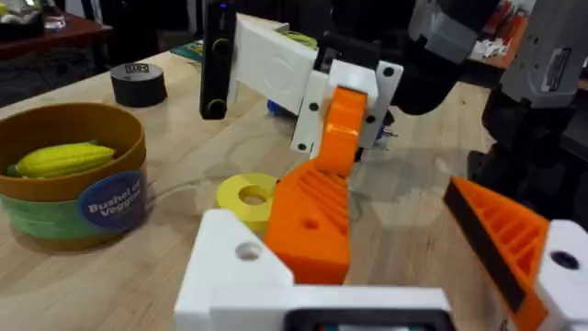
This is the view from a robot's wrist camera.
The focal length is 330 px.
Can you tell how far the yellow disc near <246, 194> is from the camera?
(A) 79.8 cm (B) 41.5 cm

B

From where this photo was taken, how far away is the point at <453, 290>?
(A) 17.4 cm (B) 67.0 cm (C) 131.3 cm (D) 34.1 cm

D

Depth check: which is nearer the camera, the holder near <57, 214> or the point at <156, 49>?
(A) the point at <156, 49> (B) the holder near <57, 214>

B

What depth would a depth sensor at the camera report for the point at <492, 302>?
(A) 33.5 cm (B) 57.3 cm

A

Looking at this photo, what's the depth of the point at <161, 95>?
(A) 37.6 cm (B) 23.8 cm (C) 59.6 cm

C

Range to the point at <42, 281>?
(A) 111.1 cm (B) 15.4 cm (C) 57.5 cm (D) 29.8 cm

D

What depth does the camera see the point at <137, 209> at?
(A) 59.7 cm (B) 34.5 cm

B

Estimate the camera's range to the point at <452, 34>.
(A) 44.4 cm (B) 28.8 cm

B

